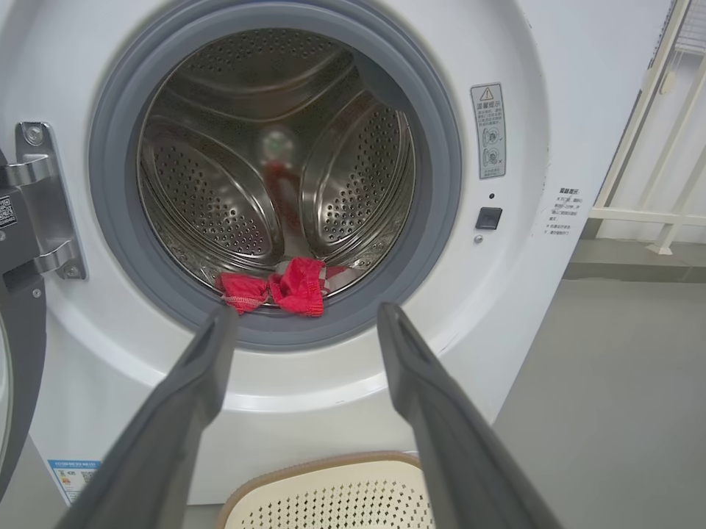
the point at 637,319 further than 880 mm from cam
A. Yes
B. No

A. Yes

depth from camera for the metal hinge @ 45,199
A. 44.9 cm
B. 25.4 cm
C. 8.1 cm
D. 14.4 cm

B. 25.4 cm

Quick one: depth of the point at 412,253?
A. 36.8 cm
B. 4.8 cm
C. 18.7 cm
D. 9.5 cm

A. 36.8 cm

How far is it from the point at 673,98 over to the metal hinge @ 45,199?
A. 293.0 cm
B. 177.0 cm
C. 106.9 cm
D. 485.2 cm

B. 177.0 cm

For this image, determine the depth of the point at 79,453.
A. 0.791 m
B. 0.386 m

B. 0.386 m

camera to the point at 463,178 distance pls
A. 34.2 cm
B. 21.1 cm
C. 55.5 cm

A. 34.2 cm

